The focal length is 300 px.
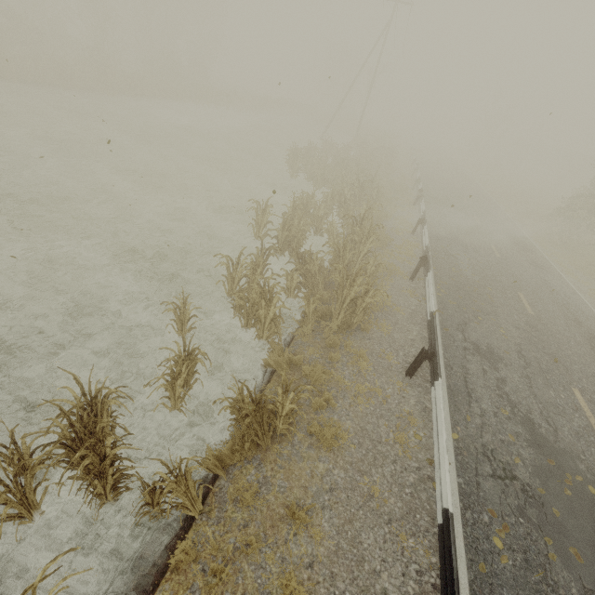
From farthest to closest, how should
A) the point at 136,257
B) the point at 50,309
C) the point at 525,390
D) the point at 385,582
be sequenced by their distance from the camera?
the point at 136,257 > the point at 525,390 > the point at 50,309 > the point at 385,582

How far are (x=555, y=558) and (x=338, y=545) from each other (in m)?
3.41

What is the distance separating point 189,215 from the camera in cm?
1247

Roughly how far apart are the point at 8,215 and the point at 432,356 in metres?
13.0

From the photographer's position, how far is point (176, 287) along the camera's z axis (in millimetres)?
8625

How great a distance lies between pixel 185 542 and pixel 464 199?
27040 mm

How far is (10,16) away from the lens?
2452 centimetres

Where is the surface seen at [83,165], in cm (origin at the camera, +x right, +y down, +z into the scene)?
(-988, -611, 1372)

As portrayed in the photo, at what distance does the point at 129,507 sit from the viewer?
4434 millimetres

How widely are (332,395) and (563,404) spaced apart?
5.94m

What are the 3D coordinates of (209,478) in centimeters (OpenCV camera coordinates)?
(-141, 291, 479)

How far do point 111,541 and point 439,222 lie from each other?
18.7 metres

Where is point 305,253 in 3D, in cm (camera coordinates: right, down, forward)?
(24, -132, 889)

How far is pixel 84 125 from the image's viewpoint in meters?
17.9

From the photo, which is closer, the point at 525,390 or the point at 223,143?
the point at 525,390

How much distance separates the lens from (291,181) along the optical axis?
62.2ft

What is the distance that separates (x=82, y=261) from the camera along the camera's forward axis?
852 centimetres

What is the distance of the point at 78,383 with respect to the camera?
393 cm

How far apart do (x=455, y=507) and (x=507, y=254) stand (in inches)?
574

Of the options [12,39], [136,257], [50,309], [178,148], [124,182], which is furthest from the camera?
[12,39]

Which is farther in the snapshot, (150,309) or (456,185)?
(456,185)

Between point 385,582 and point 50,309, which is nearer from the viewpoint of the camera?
point 385,582

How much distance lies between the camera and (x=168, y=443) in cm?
526
